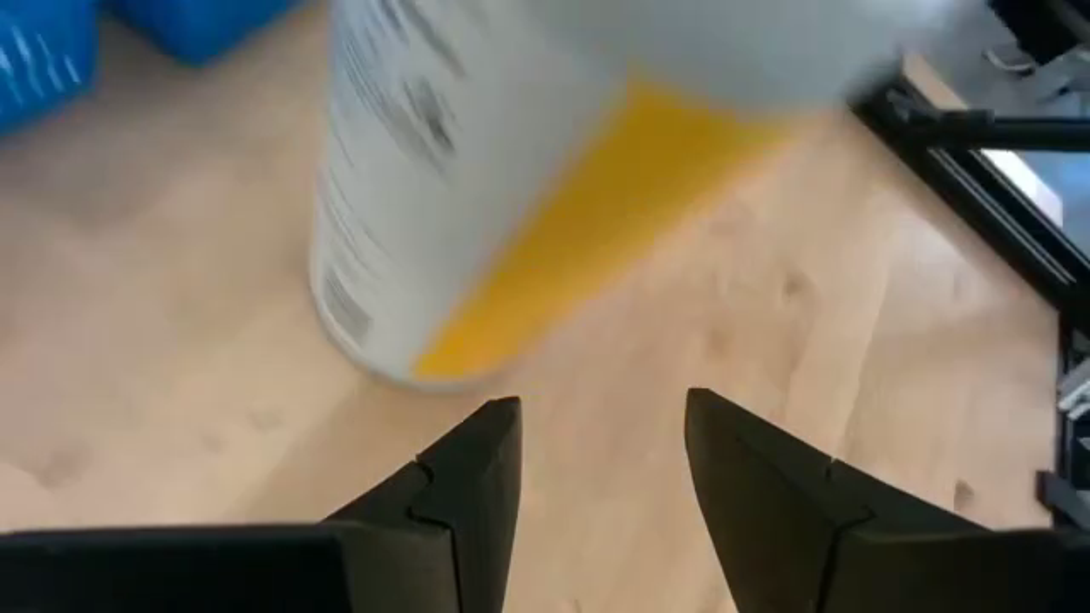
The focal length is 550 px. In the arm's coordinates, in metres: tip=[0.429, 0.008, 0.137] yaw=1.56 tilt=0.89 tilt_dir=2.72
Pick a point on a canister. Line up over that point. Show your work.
Canister: at (510, 171)
Spot straight below the gripper: (424, 491)
Offset right in the picture: about -0.028 m, after correcting for the viewing angle (in raw pixels, the point is right of the landing spot)
Offset up in the picture: about 0.036 m
Picture right, in the arm's axes = (cos(yaw), sin(yaw)) = (cos(1.56), sin(1.56)) = (0.011, 1.000)
Picture up, in the arm's axes = (-sin(yaw), cos(yaw)) = (-1.000, 0.011)
Move = offset right * picture right + offset up * picture up = -0.028 * (0.011, 1.000) + 0.036 * (-1.000, 0.011) = (-0.036, -0.028) m
New position = tip + move = (0.429, 0.008) + (-0.036, -0.028) = (0.393, -0.020) m
Length of the move = sqrt((-0.036)^2 + (-0.028)^2) = 0.046 m
Lined up to begin with (within 0.02 m)? 0.046 >= 0.02, so no
